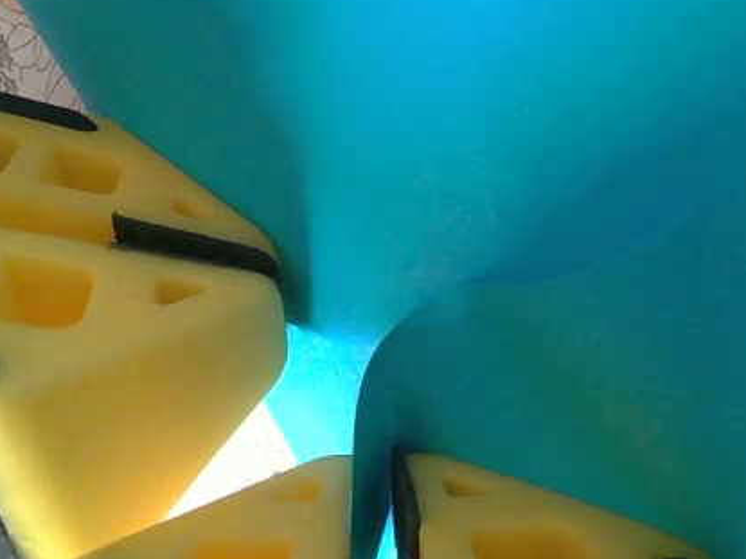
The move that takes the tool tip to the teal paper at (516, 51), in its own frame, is 0.01 m to the right, 0.06 m up and 0.01 m back.
